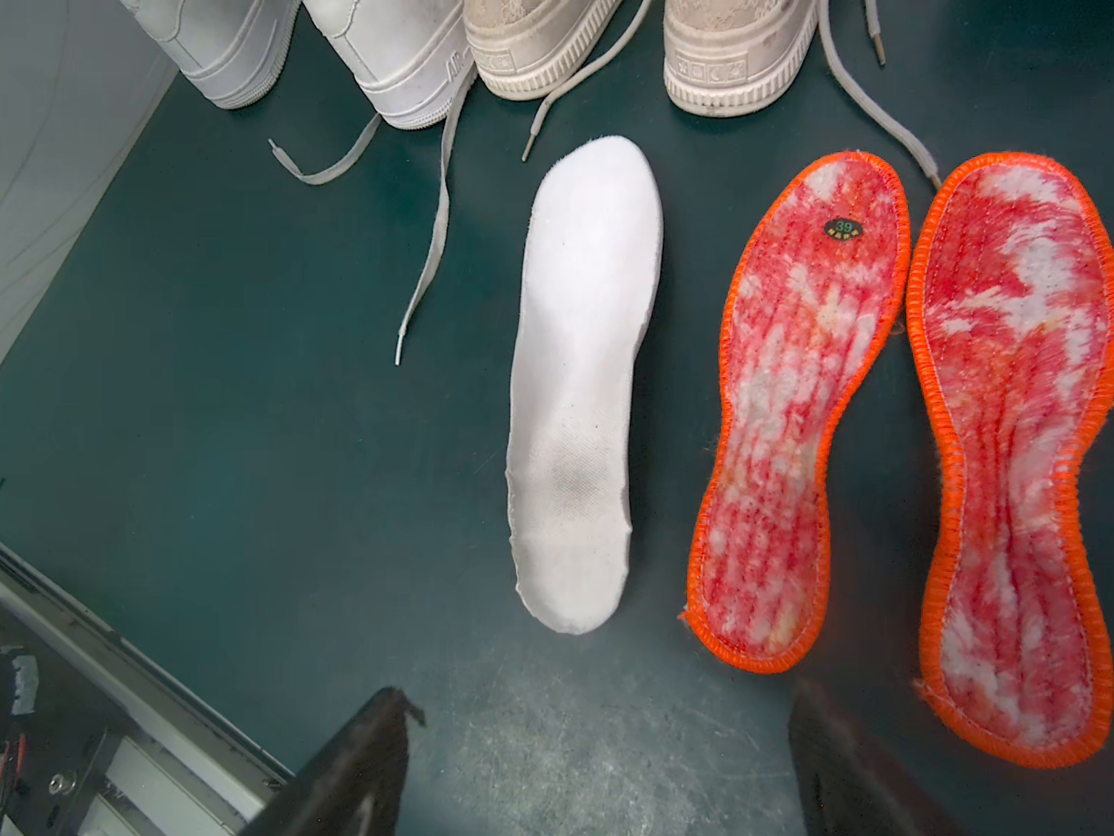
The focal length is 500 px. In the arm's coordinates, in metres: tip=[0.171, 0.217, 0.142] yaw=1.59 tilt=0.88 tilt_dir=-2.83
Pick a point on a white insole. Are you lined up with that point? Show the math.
White insole: pixel (579, 384)
Going straight down, the gripper lands at: (701, 679)
Offset right in the picture ≈ -0.049 m
Offset up in the picture ≈ 0.127 m
Picture right, in the arm's axes = (cos(yaw), sin(yaw)) = (cos(1.59), sin(1.59)) = (-0.019, 1.000)
Picture up, in the arm's axes = (-sin(yaw), cos(yaw)) = (-1.000, -0.019)
Move = offset right × picture right + offset up × picture up = -0.049 × (-0.019, 1.000) + 0.127 × (-1.000, -0.019) = (-0.126, -0.051) m
Goal = tip + move = (0.171, 0.217) + (-0.126, -0.051) = (0.045, 0.166) m
Distance to move = √((-0.126)² + (-0.051)²) = 0.136 m
Lined up (within 0.02 m)? 0.136 ≥ 0.02, so no
